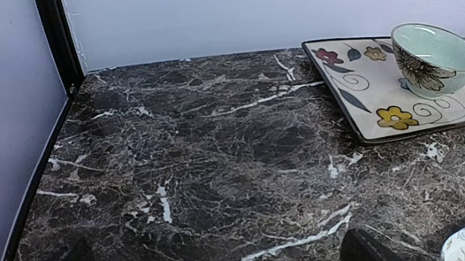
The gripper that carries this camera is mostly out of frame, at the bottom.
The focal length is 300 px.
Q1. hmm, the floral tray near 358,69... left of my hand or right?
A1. right

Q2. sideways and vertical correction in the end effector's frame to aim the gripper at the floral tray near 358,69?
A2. right: 19 centimetres and down: 3 centimetres

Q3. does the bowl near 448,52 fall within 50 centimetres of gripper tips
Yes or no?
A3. yes

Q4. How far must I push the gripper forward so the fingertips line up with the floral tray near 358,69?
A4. approx. 29 centimetres

